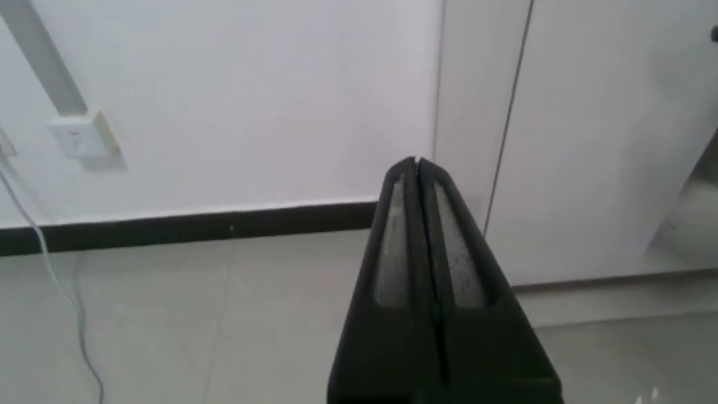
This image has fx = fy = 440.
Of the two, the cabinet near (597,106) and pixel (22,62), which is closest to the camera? The cabinet near (597,106).
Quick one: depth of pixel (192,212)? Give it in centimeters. 66.4 centimeters.
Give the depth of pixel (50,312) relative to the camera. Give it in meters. 0.632 meters.
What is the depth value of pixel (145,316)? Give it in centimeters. 62.5 centimeters.
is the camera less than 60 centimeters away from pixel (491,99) Yes.
